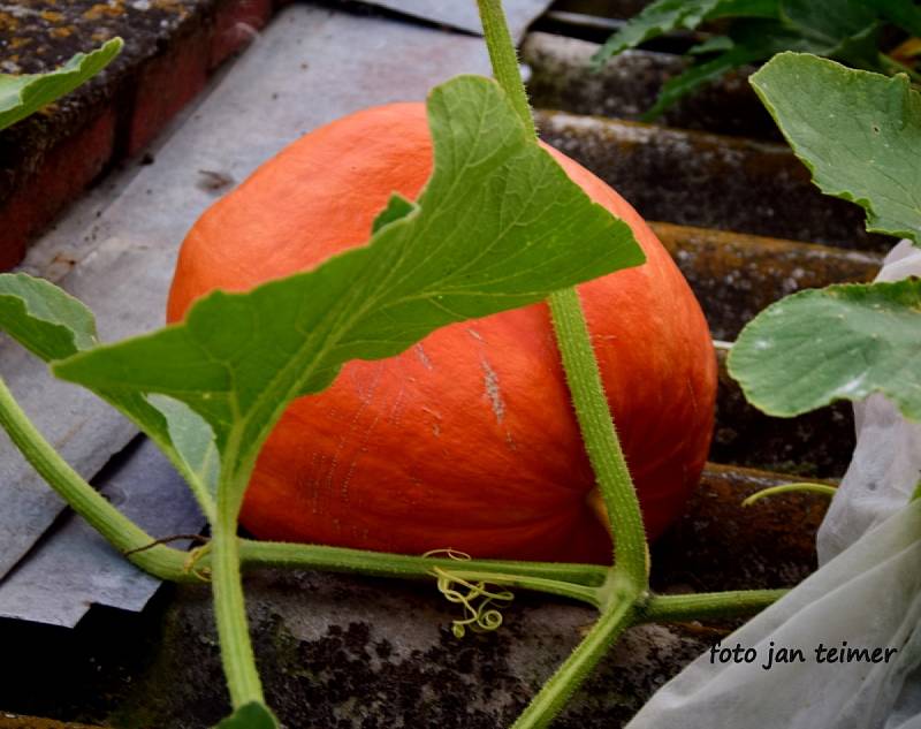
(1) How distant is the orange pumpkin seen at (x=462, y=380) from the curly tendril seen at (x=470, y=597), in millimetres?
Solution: About 123 millimetres
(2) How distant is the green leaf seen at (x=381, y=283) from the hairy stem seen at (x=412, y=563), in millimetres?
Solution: About 255 millimetres
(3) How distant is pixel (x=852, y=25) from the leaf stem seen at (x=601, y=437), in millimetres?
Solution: About 710 millimetres
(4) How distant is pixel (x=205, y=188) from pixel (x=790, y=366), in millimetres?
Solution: About 707 millimetres
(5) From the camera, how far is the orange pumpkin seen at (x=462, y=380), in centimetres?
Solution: About 118.6 centimetres
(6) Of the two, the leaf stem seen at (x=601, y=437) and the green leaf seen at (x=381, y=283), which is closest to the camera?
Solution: The green leaf
